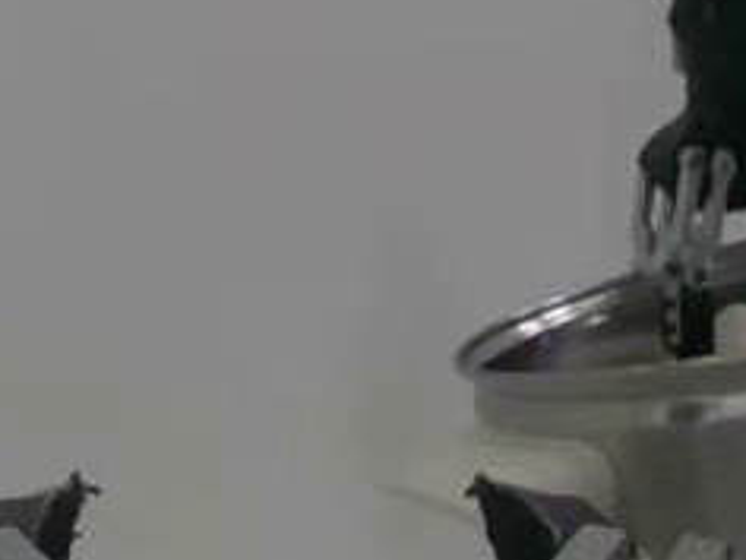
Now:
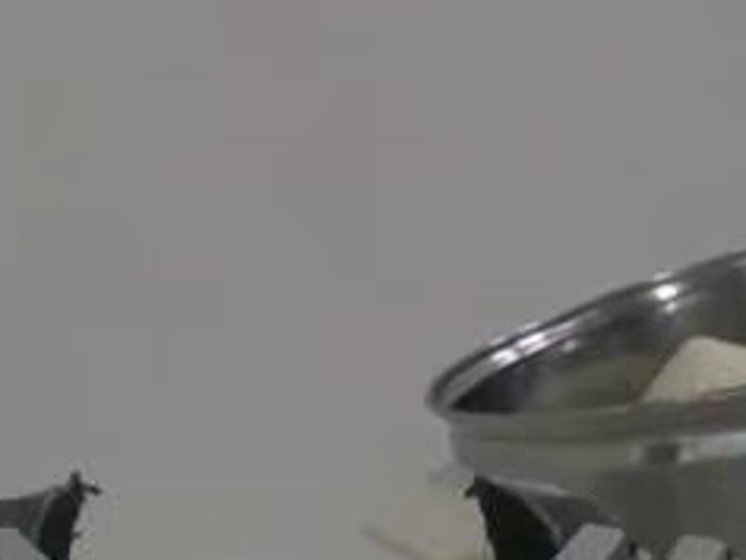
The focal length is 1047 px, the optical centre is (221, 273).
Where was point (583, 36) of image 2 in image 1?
[610, 18]
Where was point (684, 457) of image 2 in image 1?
[707, 417]
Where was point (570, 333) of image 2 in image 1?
[595, 308]
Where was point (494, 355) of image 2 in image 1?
[519, 326]
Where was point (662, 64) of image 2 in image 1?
hidden
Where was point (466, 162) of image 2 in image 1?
[489, 139]
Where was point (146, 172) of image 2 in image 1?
[174, 135]
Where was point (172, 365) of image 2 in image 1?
[192, 327]
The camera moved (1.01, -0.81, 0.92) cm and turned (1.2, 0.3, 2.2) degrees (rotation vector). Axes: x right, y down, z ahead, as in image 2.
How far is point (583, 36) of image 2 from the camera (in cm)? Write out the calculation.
Same point in image 1: (610, 18)
Lens distortion: small
Corrected for the turn = (610, 18) rotated by (-1.2, -0.3, -2.2) degrees = (592, 27)
Parallax in x = 592 − 583 = 9 px, too small to triangulate
Estimated depth ≈ 73.0 cm
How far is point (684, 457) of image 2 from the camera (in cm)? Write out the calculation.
Same point in image 1: (707, 417)
Lens distortion: small
Corrected for the turn = (707, 417) rotated by (-1.2, -0.3, -2.2) degrees = (707, 420)
Parallax in y = 420 − 457 = -37 px
Pixels from centre = 420 − 273 = 147 px
Depth = (focal length × move down − pixels from centre × move ahead) / parallax = (1047 × (-0.81) − 147 × 0.92) / (-37) = (-848.07 − 135.24) / (-37) = -983.31 / (-37) = 26.6 cm
